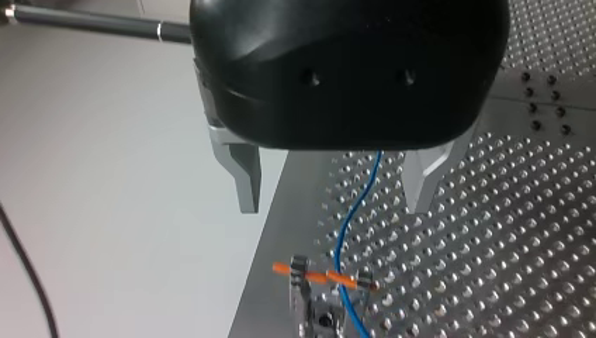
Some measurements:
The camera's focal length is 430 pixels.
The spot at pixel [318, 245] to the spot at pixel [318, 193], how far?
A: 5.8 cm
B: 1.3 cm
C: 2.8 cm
A
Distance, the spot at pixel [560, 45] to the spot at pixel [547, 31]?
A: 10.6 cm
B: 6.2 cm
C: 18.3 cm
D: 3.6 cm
D
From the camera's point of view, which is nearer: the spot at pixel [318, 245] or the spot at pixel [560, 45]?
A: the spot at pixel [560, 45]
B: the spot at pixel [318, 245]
B
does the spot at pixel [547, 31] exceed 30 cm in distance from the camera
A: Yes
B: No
A
